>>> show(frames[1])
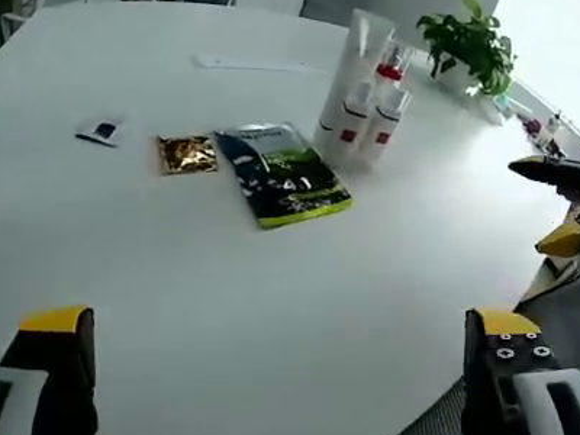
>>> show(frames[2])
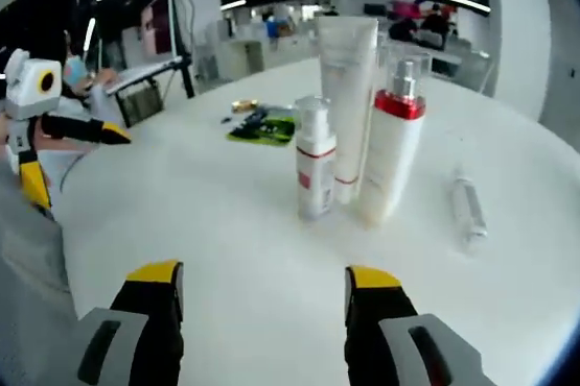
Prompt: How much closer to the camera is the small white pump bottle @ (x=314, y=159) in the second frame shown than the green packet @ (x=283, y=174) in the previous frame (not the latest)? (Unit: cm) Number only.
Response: 16.4

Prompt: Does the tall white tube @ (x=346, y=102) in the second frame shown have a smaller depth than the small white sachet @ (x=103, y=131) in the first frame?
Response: Yep

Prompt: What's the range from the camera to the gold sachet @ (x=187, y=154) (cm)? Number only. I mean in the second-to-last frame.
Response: 32.6

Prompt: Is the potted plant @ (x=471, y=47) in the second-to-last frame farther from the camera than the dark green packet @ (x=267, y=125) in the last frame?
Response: Yep

